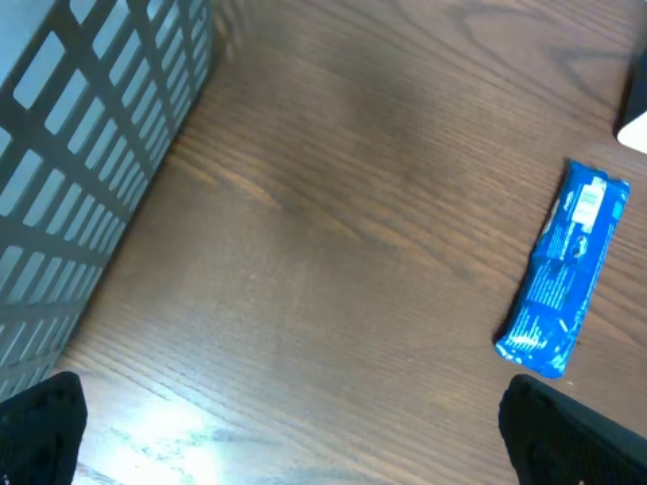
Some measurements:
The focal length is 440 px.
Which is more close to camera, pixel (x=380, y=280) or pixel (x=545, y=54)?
Pixel (x=380, y=280).
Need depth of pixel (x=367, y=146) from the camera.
16.0 in.
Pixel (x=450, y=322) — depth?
15.4 in.
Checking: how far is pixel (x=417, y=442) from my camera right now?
14.6 in.
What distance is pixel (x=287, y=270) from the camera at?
14.8 in.
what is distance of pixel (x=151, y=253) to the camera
14.1 in.
